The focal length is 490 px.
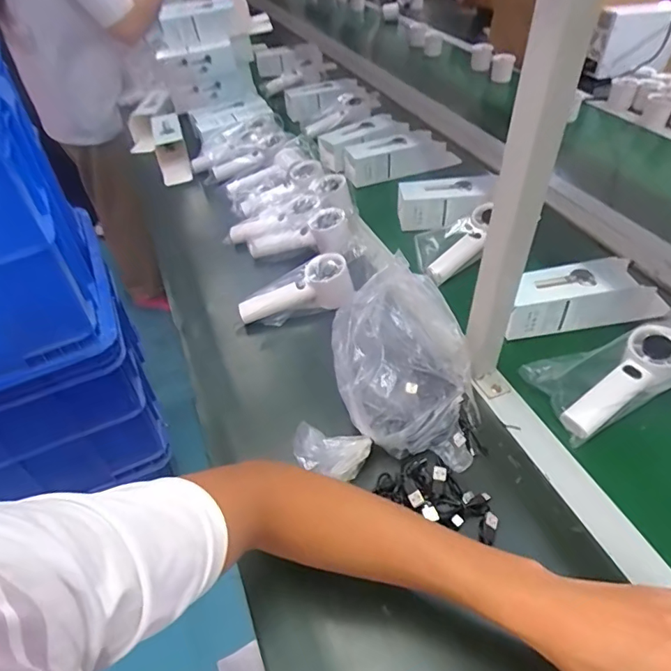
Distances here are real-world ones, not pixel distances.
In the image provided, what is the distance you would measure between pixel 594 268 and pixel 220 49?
3.036ft

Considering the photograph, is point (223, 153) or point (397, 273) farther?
point (223, 153)

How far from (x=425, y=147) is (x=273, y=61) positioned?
2.311 ft

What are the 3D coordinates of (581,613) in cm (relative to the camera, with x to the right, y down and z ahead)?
(14.6, 16.5, 29.3)

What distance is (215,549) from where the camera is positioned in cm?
31.4

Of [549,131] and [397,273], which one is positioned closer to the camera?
[549,131]

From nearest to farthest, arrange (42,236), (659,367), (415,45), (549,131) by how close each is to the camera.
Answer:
1. (549,131)
2. (659,367)
3. (42,236)
4. (415,45)

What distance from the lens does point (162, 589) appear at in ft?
0.956

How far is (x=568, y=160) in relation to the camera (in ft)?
4.616

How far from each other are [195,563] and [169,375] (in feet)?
5.091

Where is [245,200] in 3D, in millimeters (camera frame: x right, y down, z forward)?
(-165, -249, 912)

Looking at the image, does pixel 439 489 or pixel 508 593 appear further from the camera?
pixel 439 489

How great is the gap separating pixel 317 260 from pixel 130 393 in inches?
16.46

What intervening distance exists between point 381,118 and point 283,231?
46.8 cm

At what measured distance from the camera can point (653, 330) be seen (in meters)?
0.555

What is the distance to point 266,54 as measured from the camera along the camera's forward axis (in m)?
1.372

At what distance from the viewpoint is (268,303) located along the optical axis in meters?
0.684

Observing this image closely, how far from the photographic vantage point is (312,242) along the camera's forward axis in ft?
2.534

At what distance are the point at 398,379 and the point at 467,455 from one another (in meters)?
0.104

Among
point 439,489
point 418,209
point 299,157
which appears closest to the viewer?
point 439,489

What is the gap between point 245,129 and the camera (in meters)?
1.071

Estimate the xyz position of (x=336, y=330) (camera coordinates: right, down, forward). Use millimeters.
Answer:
(1, -5, 548)

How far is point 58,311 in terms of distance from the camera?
0.697 meters
